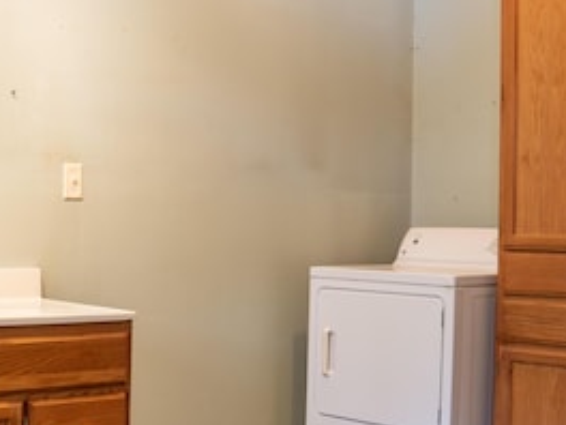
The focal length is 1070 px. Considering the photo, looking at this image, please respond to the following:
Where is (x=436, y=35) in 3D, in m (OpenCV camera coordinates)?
(0.65, -0.75, 4.69)

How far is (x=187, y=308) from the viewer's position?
3868 millimetres

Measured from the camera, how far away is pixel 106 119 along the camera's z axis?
364 cm

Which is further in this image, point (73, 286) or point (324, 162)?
point (324, 162)

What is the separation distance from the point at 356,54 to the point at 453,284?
49.3 inches

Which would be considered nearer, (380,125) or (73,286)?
(73,286)

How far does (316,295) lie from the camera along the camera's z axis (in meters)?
4.06

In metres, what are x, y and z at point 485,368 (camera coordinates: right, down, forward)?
(0.71, 0.55, 3.84)

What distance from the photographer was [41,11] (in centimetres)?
346

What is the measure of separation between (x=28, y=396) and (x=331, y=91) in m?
2.06

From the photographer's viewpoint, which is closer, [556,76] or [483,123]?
[556,76]

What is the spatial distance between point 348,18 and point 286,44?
0.38 meters

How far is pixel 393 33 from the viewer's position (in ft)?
15.3

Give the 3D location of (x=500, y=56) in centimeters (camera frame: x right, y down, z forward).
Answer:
(80, -58, 412)

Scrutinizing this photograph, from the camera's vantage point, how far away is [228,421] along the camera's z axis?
157 inches

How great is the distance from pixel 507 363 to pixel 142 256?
1.32 m

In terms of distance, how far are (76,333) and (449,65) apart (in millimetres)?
2322

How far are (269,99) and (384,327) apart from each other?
100 cm

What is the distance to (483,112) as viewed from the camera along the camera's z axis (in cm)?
450

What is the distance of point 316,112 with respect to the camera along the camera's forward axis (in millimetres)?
4356

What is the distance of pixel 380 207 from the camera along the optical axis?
15.1 feet
